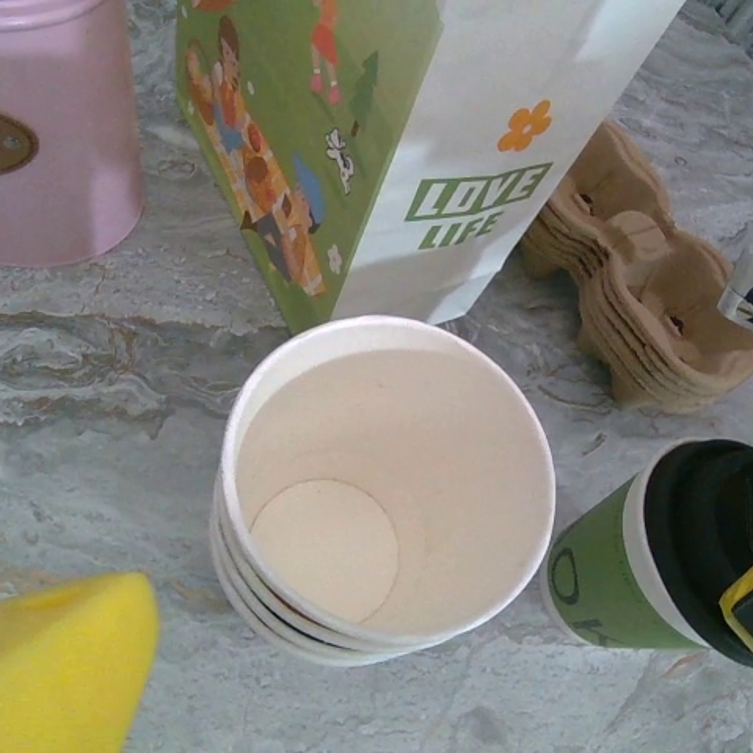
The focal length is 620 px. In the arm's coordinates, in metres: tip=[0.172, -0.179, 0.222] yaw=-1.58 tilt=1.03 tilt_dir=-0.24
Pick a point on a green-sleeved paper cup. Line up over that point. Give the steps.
Green-sleeved paper cup: pixel (620, 573)
Where the gripper would land: (373, 651)
Error right in the image ~ 0.121 m
Error up in the image ~ 0.043 m
Image right, in the arm's axes = (cos(yaw), sin(yaw)) = (cos(-1.58), sin(-1.58)) = (-0.009, -1.000)
Image up, in the arm's axes = (-sin(yaw), cos(yaw)) = (1.000, -0.009)
Move = error right * image right + error up * image up = 0.121 * (-0.009, -1.000) + 0.043 * (1.000, -0.009) = (0.042, -0.121) m
New position = tip + move = (0.172, -0.179) + (0.042, -0.121) = (0.214, -0.300) m
Distance to move = sqrt(0.042**2 + (-0.121)**2) = 0.128 m
Lined up to begin with (within 0.02 m)? 0.128 >= 0.02, so no
